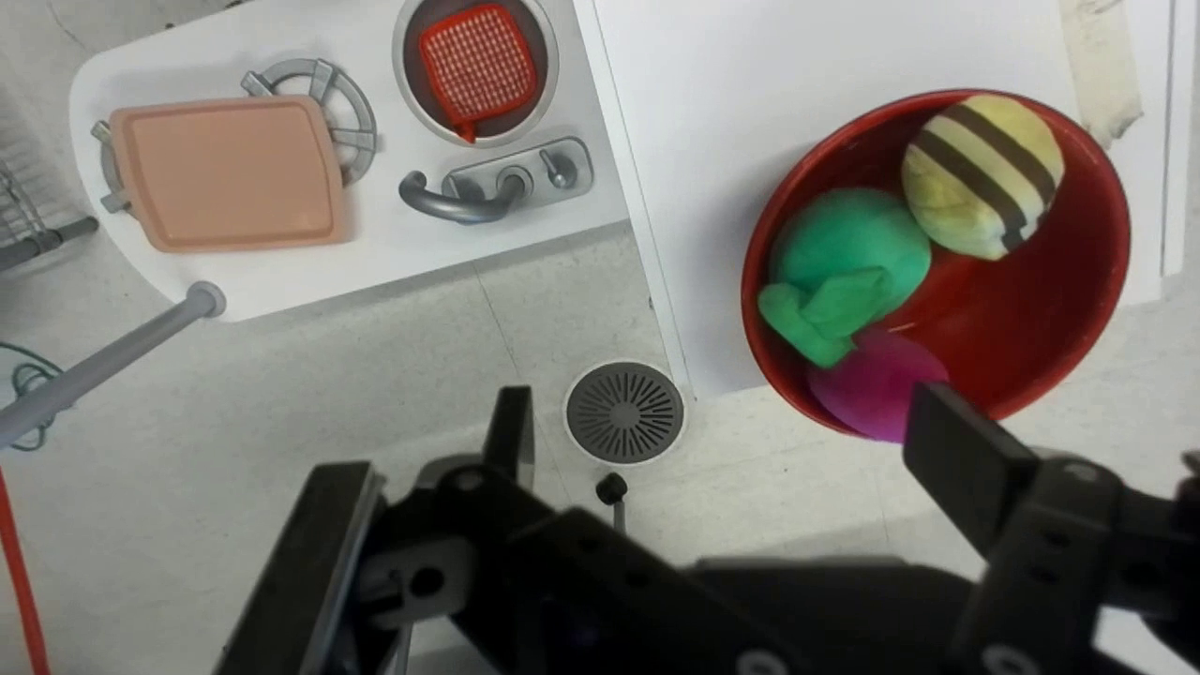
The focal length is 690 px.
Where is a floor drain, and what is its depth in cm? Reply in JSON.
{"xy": [622, 399], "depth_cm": 133.9}
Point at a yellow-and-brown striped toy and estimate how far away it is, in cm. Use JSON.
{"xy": [981, 176], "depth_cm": 24.3}
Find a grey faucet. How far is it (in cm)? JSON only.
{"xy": [464, 209], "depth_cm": 57.1}
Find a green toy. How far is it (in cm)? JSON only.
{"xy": [851, 247], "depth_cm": 28.8}
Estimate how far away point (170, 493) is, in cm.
144.4
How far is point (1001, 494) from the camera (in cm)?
12.5
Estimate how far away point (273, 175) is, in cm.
69.2
